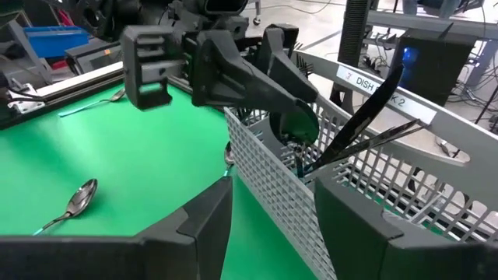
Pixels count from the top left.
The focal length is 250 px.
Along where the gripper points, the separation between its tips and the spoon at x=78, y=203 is 8.8 inches.
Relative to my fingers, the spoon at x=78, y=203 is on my left.
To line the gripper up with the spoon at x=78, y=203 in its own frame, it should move 10.6 inches to the left and 6.4 inches down.
